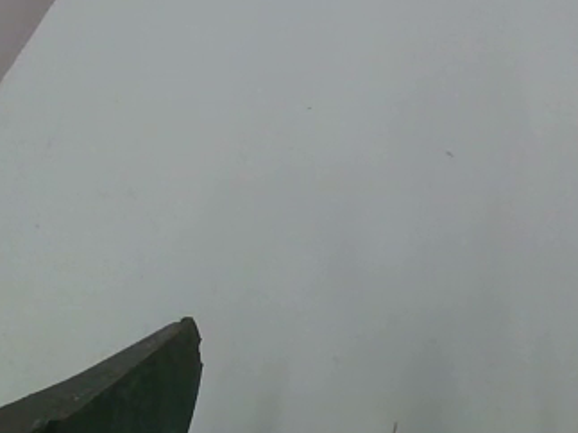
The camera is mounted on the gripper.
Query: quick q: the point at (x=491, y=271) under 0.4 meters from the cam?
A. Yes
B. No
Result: A
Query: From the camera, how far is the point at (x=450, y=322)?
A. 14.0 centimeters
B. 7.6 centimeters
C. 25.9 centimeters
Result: C
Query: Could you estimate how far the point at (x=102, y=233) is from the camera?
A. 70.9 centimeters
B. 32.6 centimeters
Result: B
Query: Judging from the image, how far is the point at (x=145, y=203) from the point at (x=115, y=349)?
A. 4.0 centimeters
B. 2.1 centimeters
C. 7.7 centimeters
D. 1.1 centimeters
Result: C
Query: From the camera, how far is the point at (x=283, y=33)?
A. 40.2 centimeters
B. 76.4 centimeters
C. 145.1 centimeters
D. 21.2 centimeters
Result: A
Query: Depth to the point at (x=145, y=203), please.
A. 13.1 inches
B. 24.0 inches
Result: A
